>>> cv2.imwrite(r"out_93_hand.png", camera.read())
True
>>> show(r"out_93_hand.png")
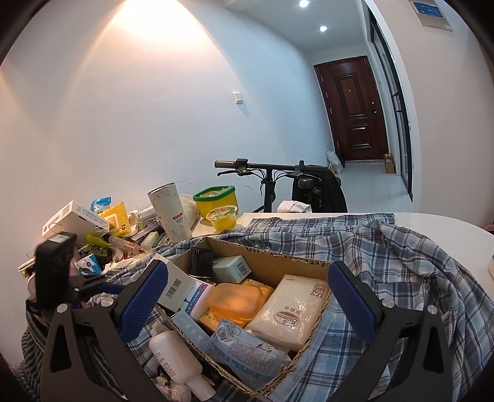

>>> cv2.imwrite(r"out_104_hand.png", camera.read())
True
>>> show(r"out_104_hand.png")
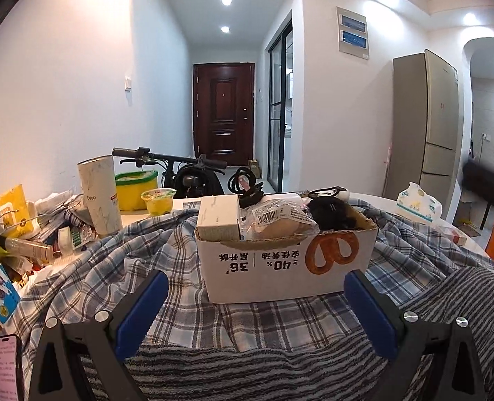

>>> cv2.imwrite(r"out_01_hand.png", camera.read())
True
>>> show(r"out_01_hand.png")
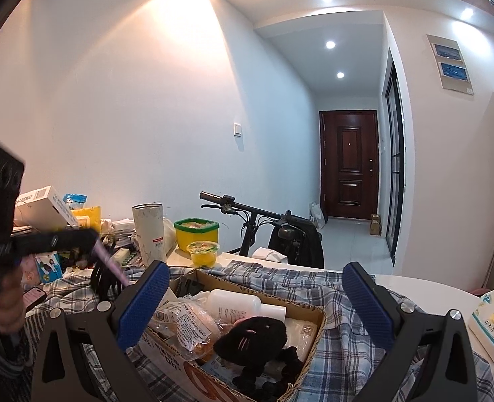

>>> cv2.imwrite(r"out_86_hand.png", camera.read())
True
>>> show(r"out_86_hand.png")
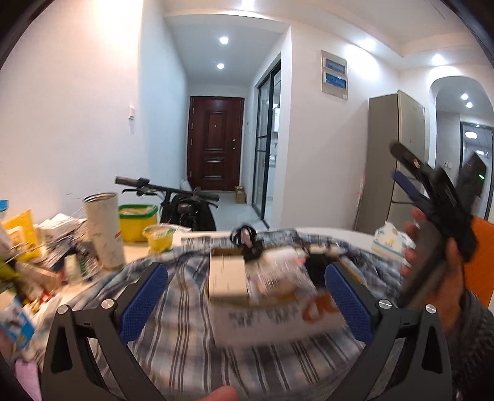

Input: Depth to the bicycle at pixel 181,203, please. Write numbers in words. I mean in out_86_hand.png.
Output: One hundred fifteen centimetres.
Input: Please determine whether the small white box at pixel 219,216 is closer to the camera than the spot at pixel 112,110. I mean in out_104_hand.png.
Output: Yes.
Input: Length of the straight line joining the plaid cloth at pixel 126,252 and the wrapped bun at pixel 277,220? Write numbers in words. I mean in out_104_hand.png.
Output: Twenty-five centimetres.
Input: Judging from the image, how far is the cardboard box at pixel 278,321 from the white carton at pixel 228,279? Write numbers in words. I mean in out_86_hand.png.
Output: Nine centimetres.
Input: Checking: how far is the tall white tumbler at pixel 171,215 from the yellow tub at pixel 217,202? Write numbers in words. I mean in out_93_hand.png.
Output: Fifteen centimetres.
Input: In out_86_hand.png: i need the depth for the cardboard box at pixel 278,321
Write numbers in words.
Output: Twenty-one centimetres.
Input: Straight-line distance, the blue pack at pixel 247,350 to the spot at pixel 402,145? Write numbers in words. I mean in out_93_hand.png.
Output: Three hundred three centimetres.
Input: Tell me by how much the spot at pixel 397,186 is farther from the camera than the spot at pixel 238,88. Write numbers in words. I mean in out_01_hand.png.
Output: Sixty-six centimetres.
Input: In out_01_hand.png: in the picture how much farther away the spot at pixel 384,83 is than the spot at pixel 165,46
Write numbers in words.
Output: One hundred sixteen centimetres.
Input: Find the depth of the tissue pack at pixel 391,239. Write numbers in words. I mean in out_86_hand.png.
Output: Forty-six centimetres.
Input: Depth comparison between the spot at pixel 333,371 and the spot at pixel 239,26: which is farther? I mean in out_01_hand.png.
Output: The spot at pixel 239,26.
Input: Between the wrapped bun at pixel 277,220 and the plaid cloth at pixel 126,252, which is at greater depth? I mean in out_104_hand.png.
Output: The plaid cloth.
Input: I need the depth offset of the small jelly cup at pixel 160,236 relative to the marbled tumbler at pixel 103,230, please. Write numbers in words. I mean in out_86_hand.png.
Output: Twelve centimetres.
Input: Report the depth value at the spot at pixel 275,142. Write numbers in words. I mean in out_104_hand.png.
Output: Two hundred eighty-nine centimetres.
